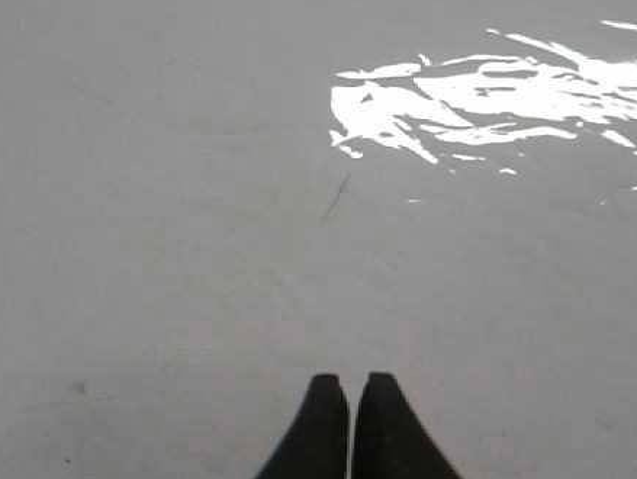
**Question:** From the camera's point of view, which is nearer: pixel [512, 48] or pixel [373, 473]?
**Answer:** Pixel [373, 473].

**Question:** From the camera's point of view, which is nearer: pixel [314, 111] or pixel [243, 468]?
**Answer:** Pixel [243, 468].

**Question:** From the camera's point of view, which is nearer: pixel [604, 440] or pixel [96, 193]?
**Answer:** Pixel [604, 440].

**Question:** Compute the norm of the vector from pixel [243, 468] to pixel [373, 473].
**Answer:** 108 mm.

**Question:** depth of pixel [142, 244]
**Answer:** 205 mm.

